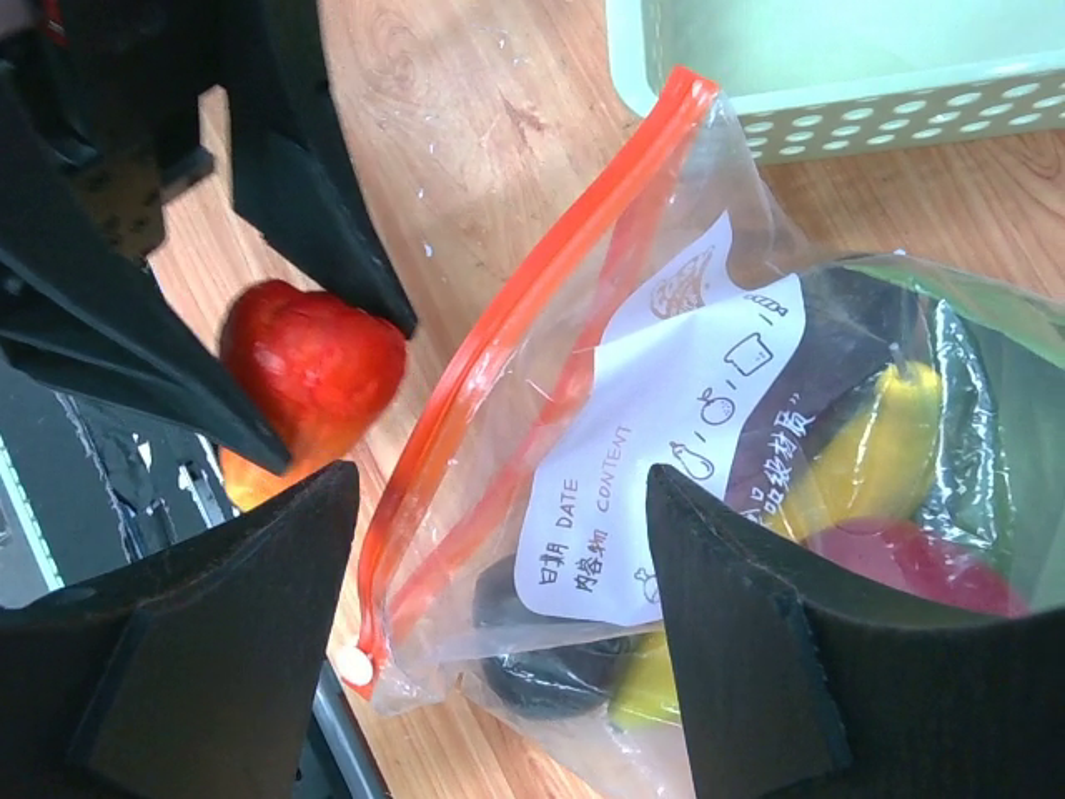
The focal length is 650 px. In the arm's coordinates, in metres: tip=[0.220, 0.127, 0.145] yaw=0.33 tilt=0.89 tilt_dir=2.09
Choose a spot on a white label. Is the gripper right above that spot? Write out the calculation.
White label: pixel (693, 348)
Spot straight below the gripper: (516, 472)
Gap right in the picture: about 0.043 m
Gap up in the picture: about 0.031 m
Picture right, in the arm's axes = (cos(yaw), sin(yaw)) = (cos(0.33), sin(0.33)) = (0.946, 0.324)
Picture up, in the arm's axes = (-sin(yaw), cos(yaw)) = (-0.324, 0.946)
Move = gap right * picture right + gap up * picture up = 0.043 * (0.946, 0.324) + 0.031 * (-0.324, 0.946) = (0.031, 0.043) m
Target = tip + move = (0.220, 0.127) + (0.031, 0.043) = (0.251, 0.170) m
Length of the move = sqrt(0.031^2 + 0.043^2) = 0.053 m
Lined up (within 0.02 m)? 0.053 >= 0.02, so no
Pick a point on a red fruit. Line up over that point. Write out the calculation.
Red fruit: pixel (892, 553)
Spot straight below the gripper: (516, 472)
Gap right in the picture: about 0.095 m
Gap up in the picture: about -0.022 m
Picture right, in the arm's axes = (cos(yaw), sin(yaw)) = (cos(0.33), sin(0.33)) = (0.946, 0.324)
Picture up, in the arm's axes = (-sin(yaw), cos(yaw)) = (-0.324, 0.946)
Move = gap right * picture right + gap up * picture up = 0.095 * (0.946, 0.324) + (-0.022) * (-0.324, 0.946) = (0.097, 0.010) m
Target = tip + move = (0.220, 0.127) + (0.097, 0.010) = (0.317, 0.137) m
Length of the move = sqrt(0.097^2 + 0.010^2) = 0.098 m
Lined up to begin with (within 0.02 m)? 0.098 >= 0.02, so no
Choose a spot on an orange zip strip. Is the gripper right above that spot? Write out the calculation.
Orange zip strip: pixel (629, 192)
Spot straight below the gripper: (516, 472)
Gap right in the picture: about 0.027 m
Gap up in the picture: about 0.071 m
Picture right, in the arm's axes = (cos(yaw), sin(yaw)) = (cos(0.33), sin(0.33)) = (0.946, 0.324)
Picture up, in the arm's axes = (-sin(yaw), cos(yaw)) = (-0.324, 0.946)
Move = gap right * picture right + gap up * picture up = 0.027 * (0.946, 0.324) + 0.071 * (-0.324, 0.946) = (0.003, 0.076) m
Target = tip + move = (0.220, 0.127) + (0.003, 0.076) = (0.223, 0.203) m
Length of the move = sqrt(0.003^2 + 0.076^2) = 0.076 m
Lined up (within 0.02 m)? 0.076 >= 0.02, so no
